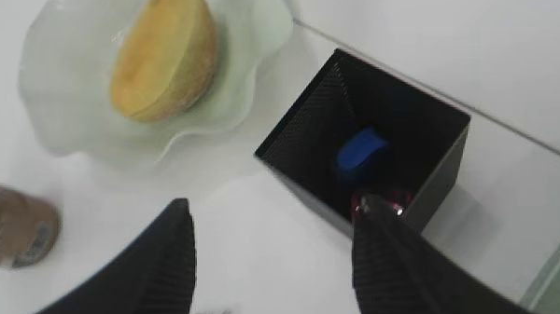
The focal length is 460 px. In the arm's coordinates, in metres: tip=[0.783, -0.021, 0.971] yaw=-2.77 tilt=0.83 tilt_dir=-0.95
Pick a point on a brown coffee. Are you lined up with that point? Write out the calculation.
Brown coffee: pixel (11, 228)
Where the gripper would land if lowered straight down: (343, 255)
Gap right in the image ≈ -0.220 m
Gap up in the image ≈ 0.022 m
Image right, in the arm's axes = (cos(yaw), sin(yaw)) = (cos(-2.77), sin(-2.77)) = (-0.932, -0.363)
Image up, in the arm's axes = (-sin(yaw), cos(yaw)) = (0.363, -0.932)
Move = gap right × image right + gap up × image up = -0.220 × (-0.932, -0.363) + 0.022 × (0.363, -0.932) = (0.213, 0.059) m
Goal = tip + move = (0.783, -0.021) + (0.213, 0.059) = (0.996, 0.038) m
Length of the move = √(0.213² + 0.059²) = 0.221 m
Lined up (within 0.02 m)? 0.221 ≥ 0.02, so no
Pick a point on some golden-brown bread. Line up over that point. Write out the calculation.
Golden-brown bread: pixel (166, 51)
Where the gripper would land if lowered straight down: (343, 255)
Gap right in the image ≈ -0.111 m
Gap up in the image ≈ 0.139 m
Image right, in the arm's axes = (cos(yaw), sin(yaw)) = (cos(-2.77), sin(-2.77)) = (-0.932, -0.363)
Image up, in the arm's axes = (-sin(yaw), cos(yaw)) = (0.363, -0.932)
Move = gap right × image right + gap up × image up = -0.111 × (-0.932, -0.363) + 0.139 × (0.363, -0.932) = (0.154, -0.089) m
Goal = tip + move = (0.783, -0.021) + (0.154, -0.089) = (0.937, -0.110) m
Length of the move = √(0.154² + (-0.089)²) = 0.178 m
Lined up before the move (within 0.02 m)? 0.178 ≥ 0.02, so no
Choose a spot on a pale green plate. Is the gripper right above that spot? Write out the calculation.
Pale green plate: pixel (77, 109)
Where the gripper would land if lowered straight down: (343, 255)
Gap right in the image ≈ -0.204 m
Gap up in the image ≈ 0.118 m
Image right, in the arm's axes = (cos(yaw), sin(yaw)) = (cos(-2.77), sin(-2.77)) = (-0.932, -0.363)
Image up, in the arm's axes = (-sin(yaw), cos(yaw)) = (0.363, -0.932)
Move = gap right × image right + gap up × image up = -0.204 × (-0.932, -0.363) + 0.118 × (0.363, -0.932) = (0.233, -0.036) m
Goal = tip + move = (0.783, -0.021) + (0.233, -0.036) = (1.016, -0.057) m
Length of the move = √(0.233² + (-0.036)²) = 0.236 m
Lined up (within 0.02 m)? 0.236 ≥ 0.02, so no
